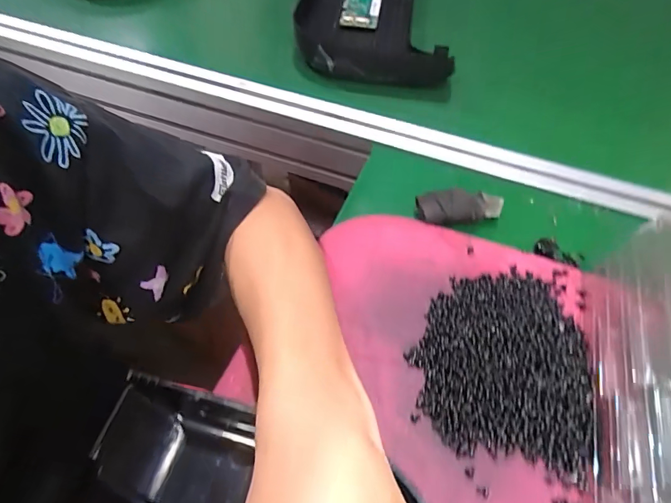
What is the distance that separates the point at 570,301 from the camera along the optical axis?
31.0 cm

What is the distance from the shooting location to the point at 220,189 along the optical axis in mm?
308

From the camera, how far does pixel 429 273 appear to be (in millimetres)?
320

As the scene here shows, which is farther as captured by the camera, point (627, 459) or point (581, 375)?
point (581, 375)

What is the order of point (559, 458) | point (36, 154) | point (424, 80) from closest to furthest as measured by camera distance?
point (36, 154) < point (559, 458) < point (424, 80)

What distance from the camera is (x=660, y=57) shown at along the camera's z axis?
0.875m

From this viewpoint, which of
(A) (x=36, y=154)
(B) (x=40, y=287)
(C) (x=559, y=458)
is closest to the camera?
(A) (x=36, y=154)

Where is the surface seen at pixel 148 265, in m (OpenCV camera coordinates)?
(-0.124, 0.009, 0.280)

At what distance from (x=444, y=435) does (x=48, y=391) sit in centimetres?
28.9

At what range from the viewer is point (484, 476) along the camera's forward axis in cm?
24.1

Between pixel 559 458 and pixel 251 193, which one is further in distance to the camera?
pixel 251 193

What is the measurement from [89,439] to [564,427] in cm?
33.4

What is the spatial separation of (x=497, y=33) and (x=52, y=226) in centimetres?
102.7

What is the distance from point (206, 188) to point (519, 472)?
0.876ft

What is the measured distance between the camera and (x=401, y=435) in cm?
25.1

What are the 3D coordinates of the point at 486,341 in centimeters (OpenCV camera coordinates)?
(9.7, 5.8, 27.1)

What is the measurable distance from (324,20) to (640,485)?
57.1cm

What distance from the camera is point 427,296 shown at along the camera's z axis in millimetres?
307

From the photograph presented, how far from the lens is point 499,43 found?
1002mm

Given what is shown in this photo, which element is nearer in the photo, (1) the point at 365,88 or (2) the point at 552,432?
(2) the point at 552,432

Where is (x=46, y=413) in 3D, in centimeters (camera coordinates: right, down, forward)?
(-21.6, 12.1, 31.5)

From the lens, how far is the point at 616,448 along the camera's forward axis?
226mm

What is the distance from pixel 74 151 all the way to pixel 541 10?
0.992 metres
